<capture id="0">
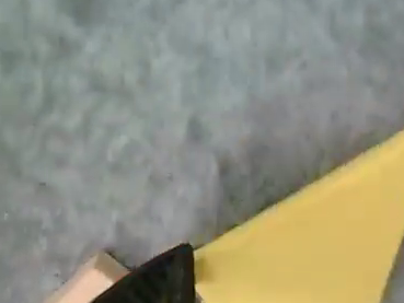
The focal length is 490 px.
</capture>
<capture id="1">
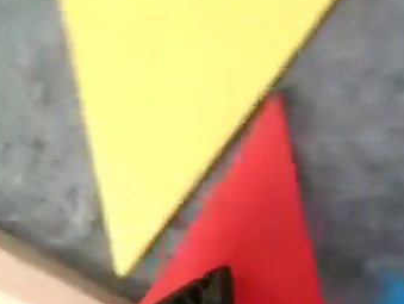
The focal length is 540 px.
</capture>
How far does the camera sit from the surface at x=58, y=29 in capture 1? About 5.3 in
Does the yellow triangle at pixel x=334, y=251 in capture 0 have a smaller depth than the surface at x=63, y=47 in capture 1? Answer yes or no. Yes
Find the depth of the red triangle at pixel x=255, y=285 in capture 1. About 5.0 in
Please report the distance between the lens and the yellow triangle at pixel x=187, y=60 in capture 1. About 5.0 in
